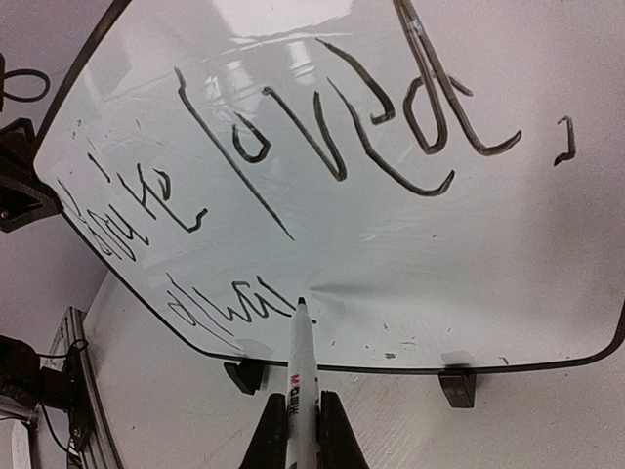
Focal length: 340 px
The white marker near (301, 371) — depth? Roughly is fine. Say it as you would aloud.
ten centimetres

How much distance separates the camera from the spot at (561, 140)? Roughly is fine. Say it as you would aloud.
six centimetres

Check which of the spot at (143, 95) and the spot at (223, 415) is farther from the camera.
the spot at (223, 415)

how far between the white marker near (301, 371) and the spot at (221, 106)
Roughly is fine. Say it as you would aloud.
nine centimetres

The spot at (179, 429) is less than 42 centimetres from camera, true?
yes

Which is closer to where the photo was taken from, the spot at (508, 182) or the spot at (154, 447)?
the spot at (508, 182)

